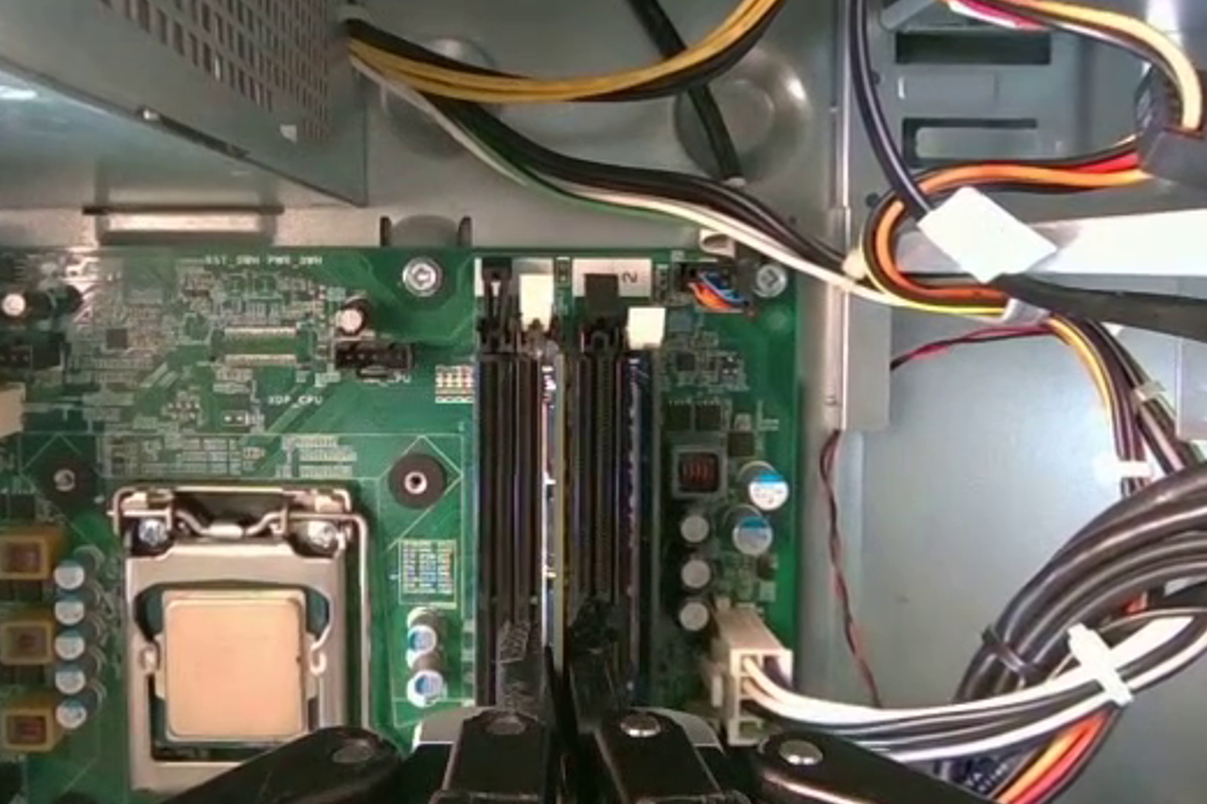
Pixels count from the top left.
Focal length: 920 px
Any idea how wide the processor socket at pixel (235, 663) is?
3.0 centimetres.

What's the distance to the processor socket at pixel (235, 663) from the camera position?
19.0 centimetres.

